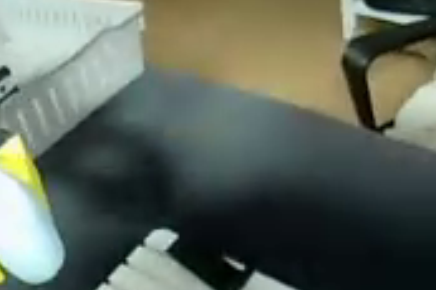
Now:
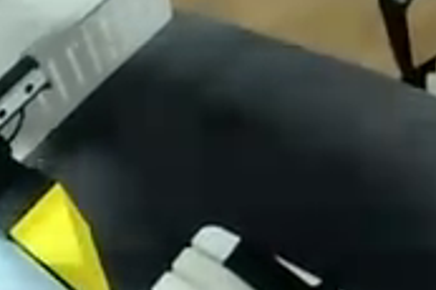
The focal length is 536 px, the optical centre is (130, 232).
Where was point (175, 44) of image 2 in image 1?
[145, 90]
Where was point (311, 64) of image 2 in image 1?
[259, 105]
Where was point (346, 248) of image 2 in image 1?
[277, 246]
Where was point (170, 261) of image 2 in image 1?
[125, 256]
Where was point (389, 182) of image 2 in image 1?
[318, 195]
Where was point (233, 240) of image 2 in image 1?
[173, 237]
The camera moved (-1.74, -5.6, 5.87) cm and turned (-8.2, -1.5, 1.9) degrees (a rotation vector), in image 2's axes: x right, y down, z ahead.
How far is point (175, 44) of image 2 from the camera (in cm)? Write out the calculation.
Same point in image 1: (145, 90)
Lens distortion: too large to triangulate
Depth by eye ~ 46.5 cm
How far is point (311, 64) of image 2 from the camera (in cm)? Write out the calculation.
Same point in image 1: (259, 105)
Lens distortion: too large to triangulate
Depth by eye ~ 40.3 cm
